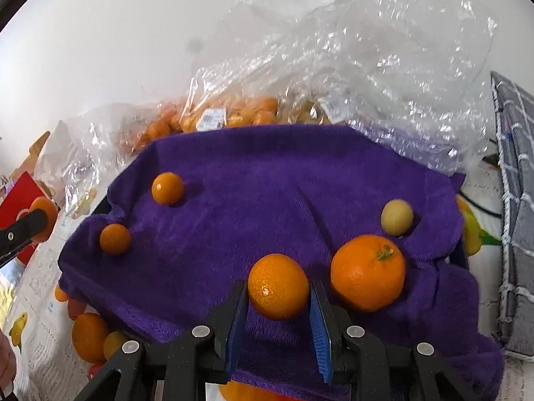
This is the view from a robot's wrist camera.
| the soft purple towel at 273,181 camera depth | 21.4 cm |
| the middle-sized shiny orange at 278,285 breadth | 3.0 cm |
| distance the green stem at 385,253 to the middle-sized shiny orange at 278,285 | 5.6 cm |
